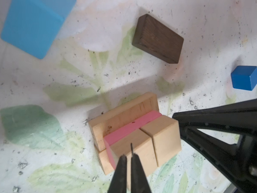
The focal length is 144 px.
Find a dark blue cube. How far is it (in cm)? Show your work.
Position in the image: (244, 77)
Opposite edges: (244, 65), (244, 89)
Apparent size = 89 - 65 = 24 px
Real size ≈ 4.1 cm
Distance = focal length * real size / apparent size = 144 * 4.1 / 24 = 24.6 cm
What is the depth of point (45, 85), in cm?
11.6
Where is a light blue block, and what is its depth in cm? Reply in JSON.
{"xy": [36, 17], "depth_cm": 9.0}
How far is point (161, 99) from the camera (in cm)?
18.3
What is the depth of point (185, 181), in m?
0.229
